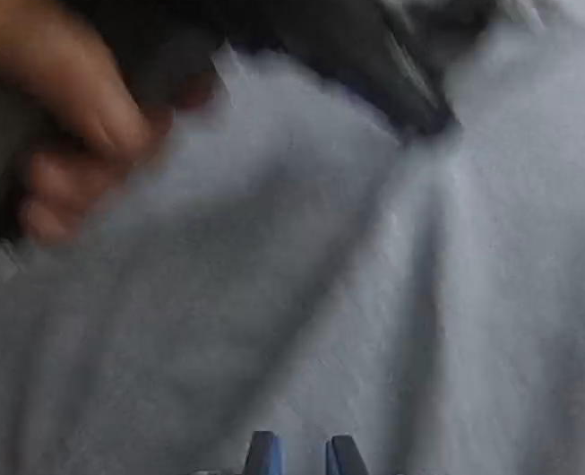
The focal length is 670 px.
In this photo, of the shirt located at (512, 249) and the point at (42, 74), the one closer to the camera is the point at (42, 74).
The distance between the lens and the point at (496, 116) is 27.4 centimeters.
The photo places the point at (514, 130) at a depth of 26.3 centimeters.
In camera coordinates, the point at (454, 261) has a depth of 21.4 centimeters.
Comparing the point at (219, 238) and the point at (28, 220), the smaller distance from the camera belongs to the point at (28, 220).
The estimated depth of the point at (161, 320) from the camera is 22.5 centimeters.
